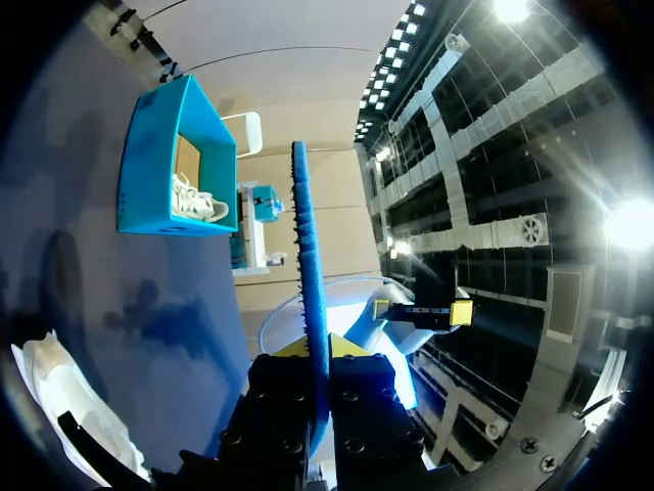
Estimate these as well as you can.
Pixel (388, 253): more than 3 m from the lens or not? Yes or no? Yes.
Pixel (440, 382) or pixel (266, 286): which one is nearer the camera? Pixel (266, 286).
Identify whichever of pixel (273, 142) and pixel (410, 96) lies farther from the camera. Pixel (410, 96).
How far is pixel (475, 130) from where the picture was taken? 2.9 m.
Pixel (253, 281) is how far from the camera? 2.2 m.
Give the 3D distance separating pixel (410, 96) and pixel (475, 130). 2.4 m.
